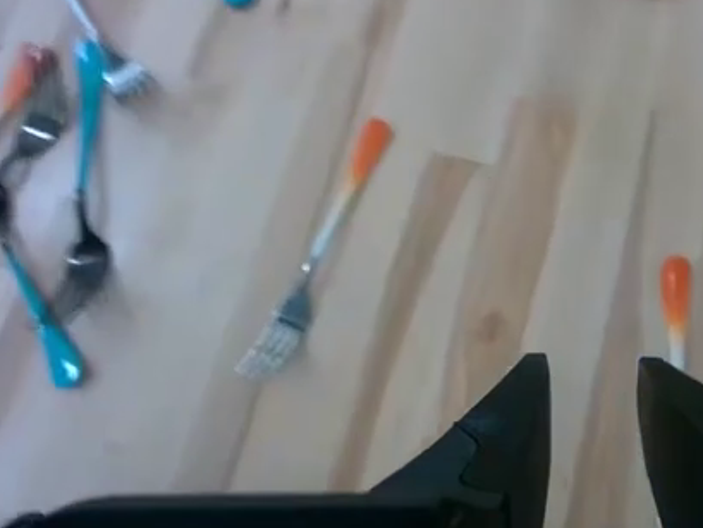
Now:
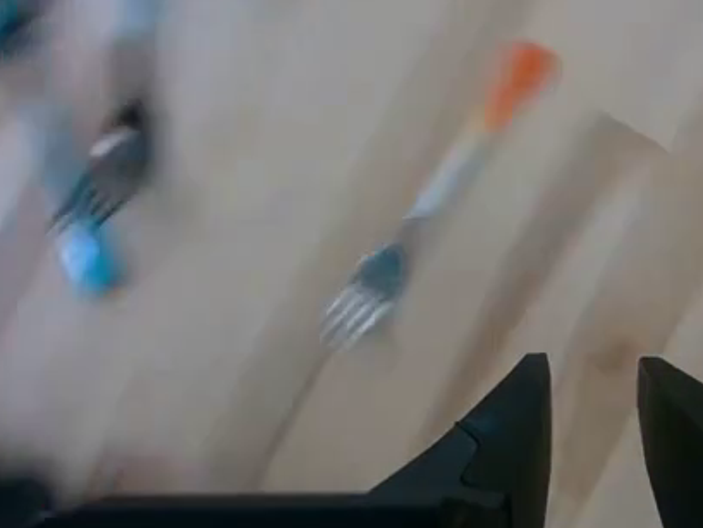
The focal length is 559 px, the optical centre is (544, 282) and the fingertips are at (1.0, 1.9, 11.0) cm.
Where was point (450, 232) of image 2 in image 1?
[340, 266]
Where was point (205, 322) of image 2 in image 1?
[160, 388]
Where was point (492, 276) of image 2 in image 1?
[380, 292]
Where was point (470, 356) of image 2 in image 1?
[375, 359]
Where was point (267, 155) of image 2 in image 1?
[192, 246]
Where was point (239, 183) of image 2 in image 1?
[174, 272]
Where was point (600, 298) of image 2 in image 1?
[468, 289]
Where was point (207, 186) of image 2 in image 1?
[150, 281]
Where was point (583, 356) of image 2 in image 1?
[464, 334]
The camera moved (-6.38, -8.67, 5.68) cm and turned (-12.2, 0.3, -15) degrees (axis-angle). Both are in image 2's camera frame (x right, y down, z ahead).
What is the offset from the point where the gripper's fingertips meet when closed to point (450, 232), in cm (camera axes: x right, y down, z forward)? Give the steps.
Match in image 1: (340, 266)
Lens distortion: small
Without the rotation = (340, 266) rotated by (12.2, -0.3, 15) degrees = (356, 90)
Parallax in y = 90 − 232 = -142 px
Pixels from centre = 90 − 282 = -192 px
Depth = (focal length × move down − pixels from centre × move ahead) ÷ parallax = (559 × (-8.67) − (-192) × 5.68) ÷ (-142) = (-4846.53 − (-1090.56)) ÷ (-142) = -3755.97 ÷ (-142) = 26.5 cm
Right of the camera = (x − centre x) × depth ÷ focal length = (450 − 544) × 26.5 ÷ 559 = -4.5 cm
Down from the camera = (y − centre y) × depth ÷ focal length = (232 − 282) × 26.5 ÷ 559 = -2.4 cm
Offset = (right, down, depth) − fingertips = (-4.5, -2.4, 26.5) − (1.0, 1.9, 11.0) = (-5.5, -4.3, 15.5) cm
Between the fingers? no
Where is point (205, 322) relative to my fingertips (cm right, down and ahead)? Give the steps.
Match in image 1: (160, 388)
Lens distortion: small
Without the rotation = (160, 388) rotated by (12.2, -0.3, 15) degrees = (156, 166)
Parallax in y = 166 − 322 = -156 px
Pixels from centre = 166 − 282 = -116 px
Depth = (focal length × move down − pixels from centre × move ahead) ÷ parallax = (559 × (-8.67) − (-116) × 5.68) ÷ (-156) = (-4846.53 − (-658.88)) ÷ (-156) = -4187.65 ÷ (-156) = 26.8 cm
Right of the camera ≈ -16.4 cm
Down from the camera ≈ 2.0 cm
Offset = (right, down, depth) − fingertips = (-16.4, 2.0, 26.8) − (1.0, 1.9, 11.0) = (-17.4, 0.1, 15.8) cm
Between the fingers? no
